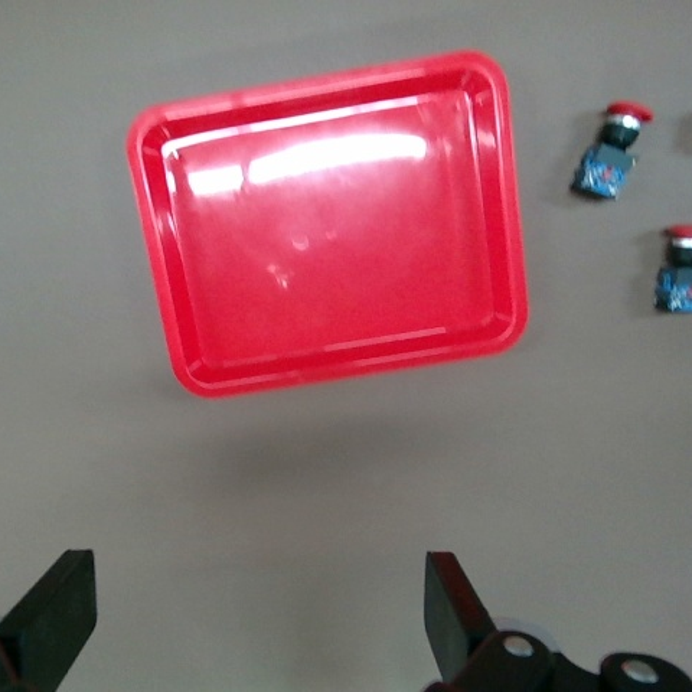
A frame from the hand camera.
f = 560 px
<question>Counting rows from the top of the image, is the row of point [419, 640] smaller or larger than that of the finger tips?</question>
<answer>larger</answer>
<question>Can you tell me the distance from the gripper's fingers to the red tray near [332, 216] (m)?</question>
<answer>roughly 0.402 m</answer>
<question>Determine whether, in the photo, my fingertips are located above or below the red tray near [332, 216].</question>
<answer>below</answer>
